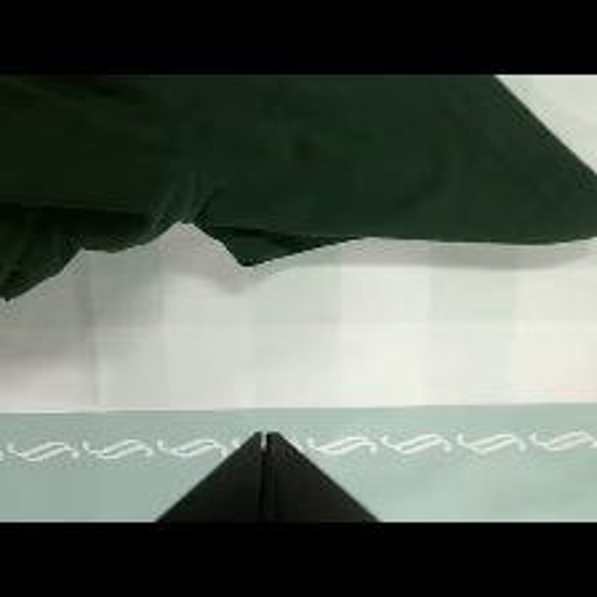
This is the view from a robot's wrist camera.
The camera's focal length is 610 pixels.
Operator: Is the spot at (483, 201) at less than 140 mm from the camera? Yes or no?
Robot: No
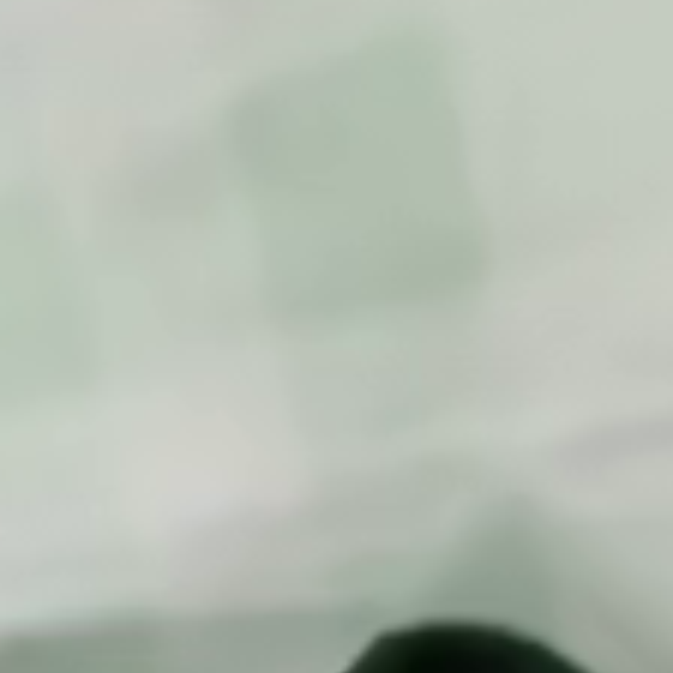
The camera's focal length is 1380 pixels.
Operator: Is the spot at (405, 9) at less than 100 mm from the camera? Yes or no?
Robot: No
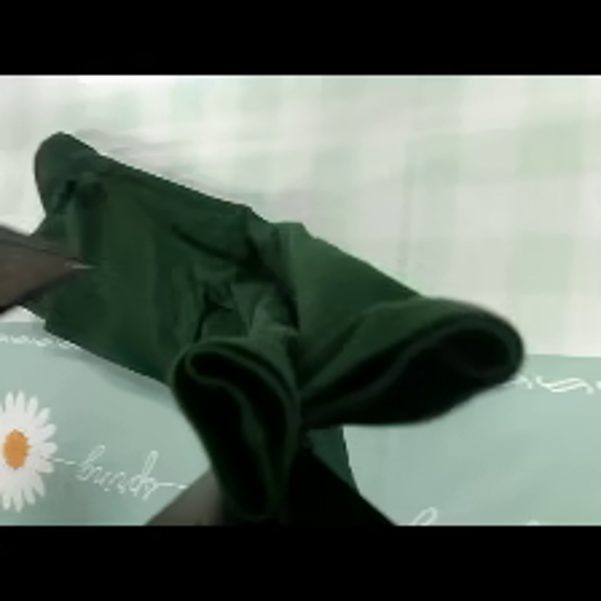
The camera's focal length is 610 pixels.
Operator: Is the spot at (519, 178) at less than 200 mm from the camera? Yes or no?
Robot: No
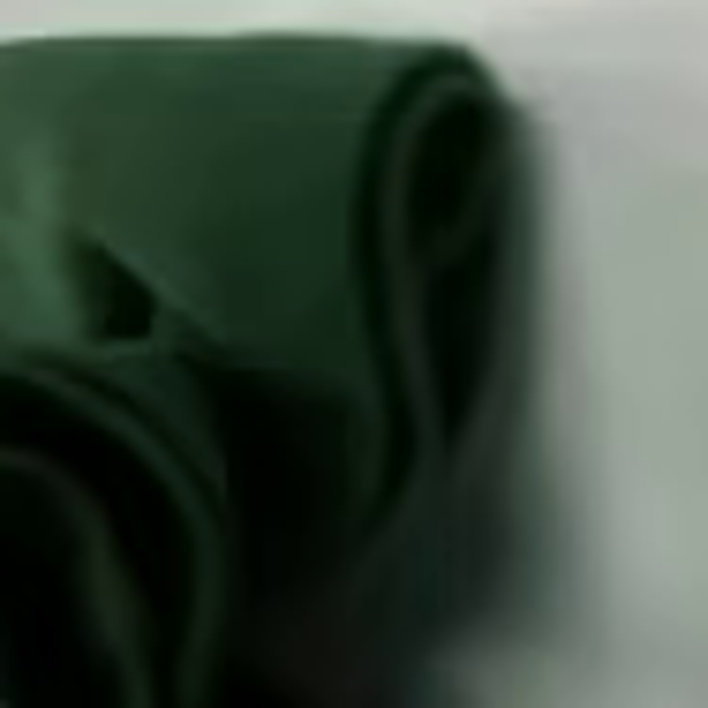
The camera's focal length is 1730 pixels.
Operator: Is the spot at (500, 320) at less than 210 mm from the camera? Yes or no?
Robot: Yes
